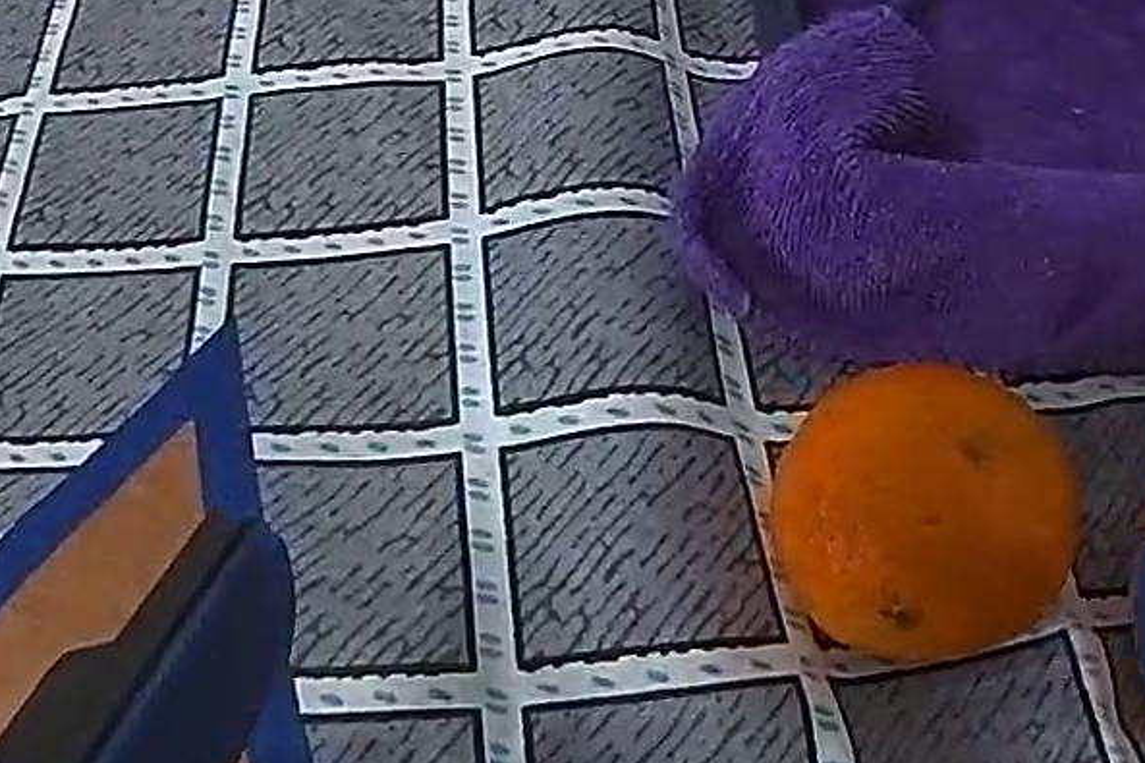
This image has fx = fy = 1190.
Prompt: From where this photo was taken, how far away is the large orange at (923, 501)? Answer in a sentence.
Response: The range from the camera to the large orange at (923, 501) is 0.142 metres.

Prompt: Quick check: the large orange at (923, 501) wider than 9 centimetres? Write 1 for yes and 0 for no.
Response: 0

